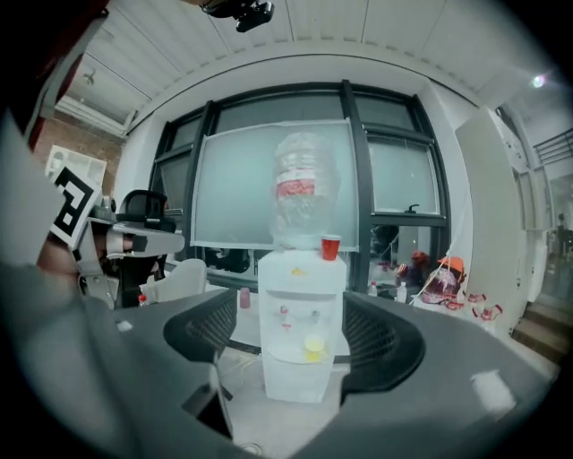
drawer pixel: drawer not visible
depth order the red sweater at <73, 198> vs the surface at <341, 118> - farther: red sweater not visible
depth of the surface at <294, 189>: 477 mm
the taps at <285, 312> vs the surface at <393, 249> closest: the taps at <285, 312>
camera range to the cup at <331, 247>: 431 mm
